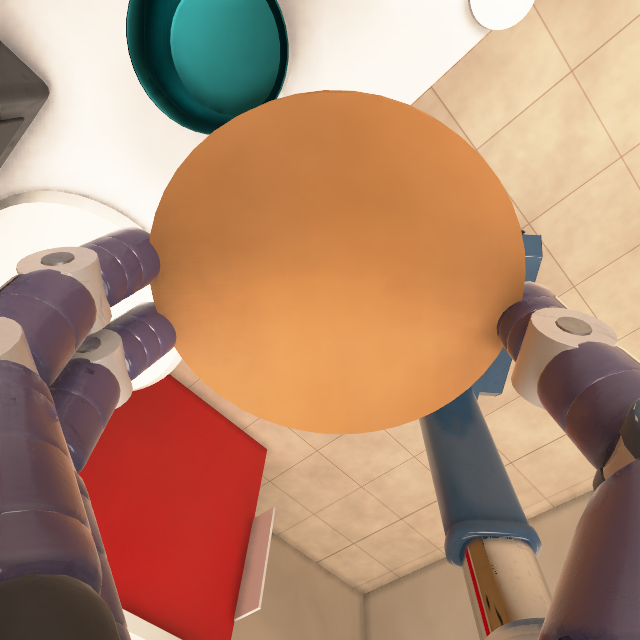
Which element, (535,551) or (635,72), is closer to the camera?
(535,551)

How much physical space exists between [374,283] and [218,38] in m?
0.431

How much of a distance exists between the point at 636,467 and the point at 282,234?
8.5 centimetres

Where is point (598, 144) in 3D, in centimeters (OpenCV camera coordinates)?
(81.1, -51.1, 130.2)

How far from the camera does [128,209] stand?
1.742ft

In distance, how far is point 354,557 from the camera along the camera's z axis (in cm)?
233.6

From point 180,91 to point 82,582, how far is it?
481mm

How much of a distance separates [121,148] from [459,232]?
0.494 metres

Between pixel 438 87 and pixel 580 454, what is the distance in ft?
5.239

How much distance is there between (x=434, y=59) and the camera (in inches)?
17.42

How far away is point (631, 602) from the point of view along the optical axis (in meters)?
0.050

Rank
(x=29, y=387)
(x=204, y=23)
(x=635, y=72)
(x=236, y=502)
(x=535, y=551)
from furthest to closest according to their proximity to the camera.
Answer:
(x=236, y=502)
(x=635, y=72)
(x=535, y=551)
(x=204, y=23)
(x=29, y=387)

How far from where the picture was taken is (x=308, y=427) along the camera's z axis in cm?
14.6

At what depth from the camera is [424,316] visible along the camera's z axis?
0.399ft

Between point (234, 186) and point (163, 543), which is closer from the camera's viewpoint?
point (234, 186)

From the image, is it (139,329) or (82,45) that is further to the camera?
(82,45)

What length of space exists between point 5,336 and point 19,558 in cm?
4.2

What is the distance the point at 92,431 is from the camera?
0.096 metres

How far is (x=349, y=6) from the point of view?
1.391 feet

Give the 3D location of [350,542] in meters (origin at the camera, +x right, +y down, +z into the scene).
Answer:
(0.155, 1.132, 2.275)

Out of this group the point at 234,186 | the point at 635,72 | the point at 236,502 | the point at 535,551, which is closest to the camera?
the point at 234,186

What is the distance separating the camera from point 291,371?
0.442 ft

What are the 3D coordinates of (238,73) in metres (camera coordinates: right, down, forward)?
(-0.082, -0.249, 0.452)
